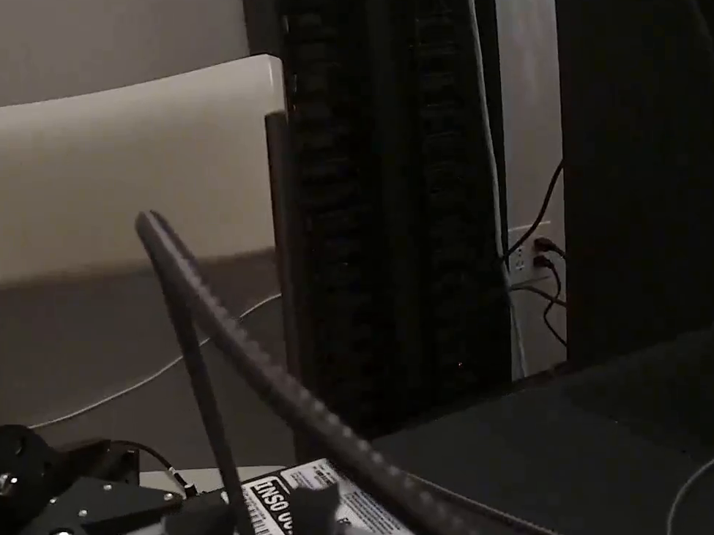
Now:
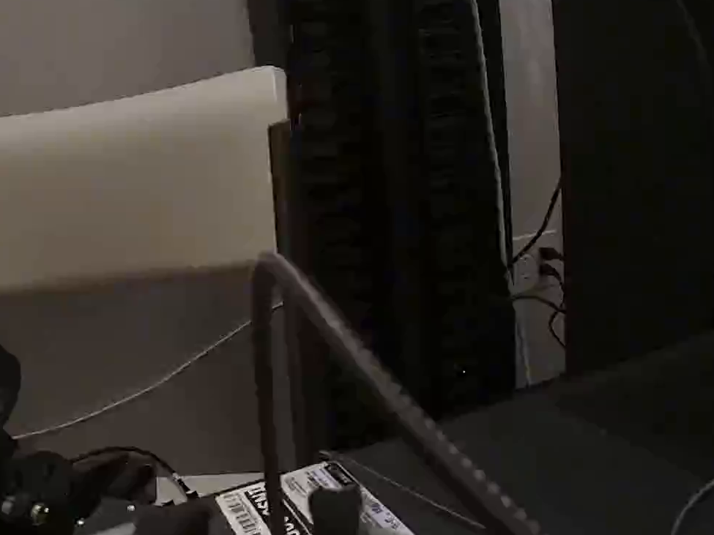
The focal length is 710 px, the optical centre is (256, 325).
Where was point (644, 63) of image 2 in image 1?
[648, 50]
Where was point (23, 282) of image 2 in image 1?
[16, 275]
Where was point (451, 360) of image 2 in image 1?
[447, 352]
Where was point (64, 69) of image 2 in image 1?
[57, 59]
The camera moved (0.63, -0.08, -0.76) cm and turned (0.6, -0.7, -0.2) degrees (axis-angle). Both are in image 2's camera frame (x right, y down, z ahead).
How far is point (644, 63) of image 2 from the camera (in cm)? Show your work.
Match in image 1: (648, 50)
Lens distortion: too large to triangulate
Depth ≈ 42.5 cm
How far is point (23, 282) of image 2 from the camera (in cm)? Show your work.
Match in image 1: (16, 275)
Lens distortion: small
Corrected for the turn = (16, 275) rotated by (-0.6, 0.7, 0.2) degrees = (26, 282)
Disparity in x = 26 − 23 = 3 px, too small to triangulate
Depth ≈ 79.2 cm
